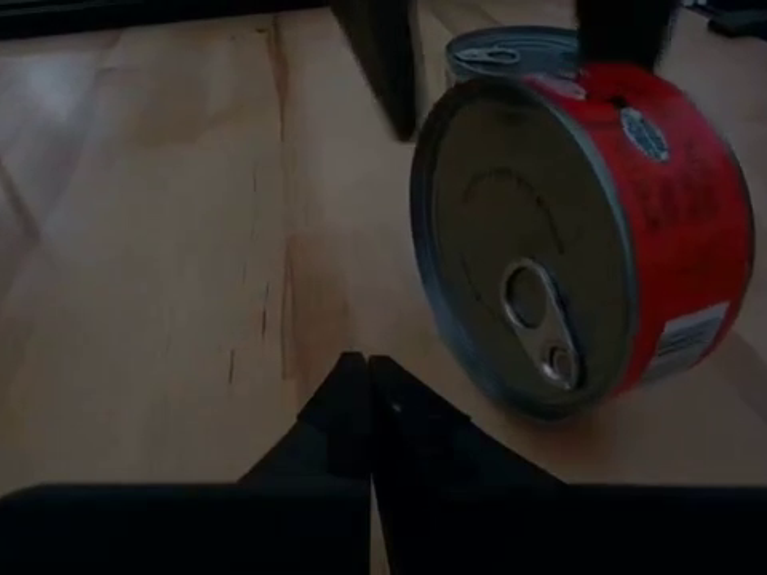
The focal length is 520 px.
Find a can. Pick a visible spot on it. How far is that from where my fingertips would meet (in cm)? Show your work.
Where the fingertips would meet: pixel (377, 383), depth ≈ 11.0 cm
Can: pixel (584, 206), depth ≈ 9.3 cm
Ahead = object depth − fingertip depth = 9.3 − 11.0 = -1.7 cm
Right of the fingertips ≈ 3.6 cm
Down from the fingertips ≈ -3.5 cm
Straight-line distance = √(ahead² + right² + down²) = √((-1.7)² + 3.6² + (-3.5)²) = 5.3 cm
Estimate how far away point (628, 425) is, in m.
0.141
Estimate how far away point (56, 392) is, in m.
0.163
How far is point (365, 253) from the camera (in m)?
0.205
